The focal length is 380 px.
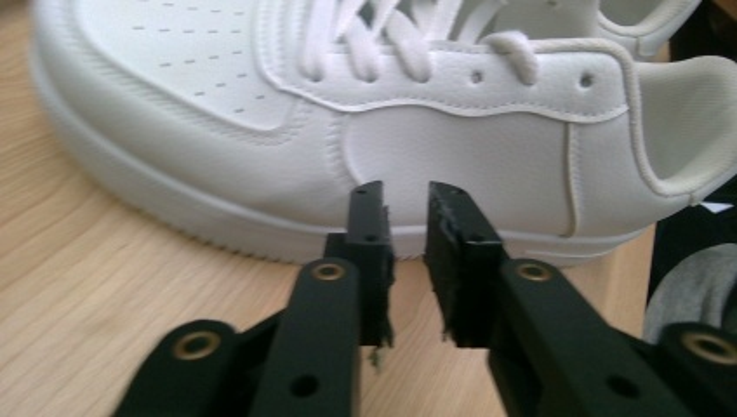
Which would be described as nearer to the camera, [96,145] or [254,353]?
[254,353]

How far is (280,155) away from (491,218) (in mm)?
78

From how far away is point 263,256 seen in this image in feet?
0.494

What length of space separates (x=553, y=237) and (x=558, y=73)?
0.068 metres

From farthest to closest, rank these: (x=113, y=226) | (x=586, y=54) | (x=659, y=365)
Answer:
(x=113, y=226)
(x=586, y=54)
(x=659, y=365)

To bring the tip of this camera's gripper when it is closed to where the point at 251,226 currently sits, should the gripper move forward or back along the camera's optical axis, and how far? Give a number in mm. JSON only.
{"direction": "forward", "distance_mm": 22}

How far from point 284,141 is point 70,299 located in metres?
0.089

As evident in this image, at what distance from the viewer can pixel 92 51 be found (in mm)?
108

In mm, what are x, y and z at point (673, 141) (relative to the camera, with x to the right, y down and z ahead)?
(120, -26, 147)

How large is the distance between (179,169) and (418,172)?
75mm

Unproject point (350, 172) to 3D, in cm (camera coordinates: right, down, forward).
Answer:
(-0.6, -1.2, 12.4)

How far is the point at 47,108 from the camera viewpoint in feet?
0.387

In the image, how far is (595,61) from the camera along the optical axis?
11.3 cm

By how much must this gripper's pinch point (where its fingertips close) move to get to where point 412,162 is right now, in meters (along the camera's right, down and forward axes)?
(0.004, -0.017, 0.009)

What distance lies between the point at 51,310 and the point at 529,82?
0.550 feet

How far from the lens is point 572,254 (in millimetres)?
166

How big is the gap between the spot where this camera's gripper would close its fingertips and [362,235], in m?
0.032

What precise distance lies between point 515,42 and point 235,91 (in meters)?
0.084

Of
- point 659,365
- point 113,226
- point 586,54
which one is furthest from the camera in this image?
point 113,226

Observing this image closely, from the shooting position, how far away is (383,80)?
0.116 metres

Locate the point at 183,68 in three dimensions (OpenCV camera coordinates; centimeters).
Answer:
(-5.5, -4.2, 11.2)

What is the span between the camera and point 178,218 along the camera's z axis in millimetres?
138

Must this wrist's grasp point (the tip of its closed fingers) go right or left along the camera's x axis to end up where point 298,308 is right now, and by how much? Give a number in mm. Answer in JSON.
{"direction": "left", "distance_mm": 22}

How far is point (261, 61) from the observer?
114 millimetres

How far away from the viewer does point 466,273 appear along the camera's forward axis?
0.259 feet

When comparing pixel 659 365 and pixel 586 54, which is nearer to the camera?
pixel 659 365

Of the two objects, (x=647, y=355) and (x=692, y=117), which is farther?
(x=692, y=117)
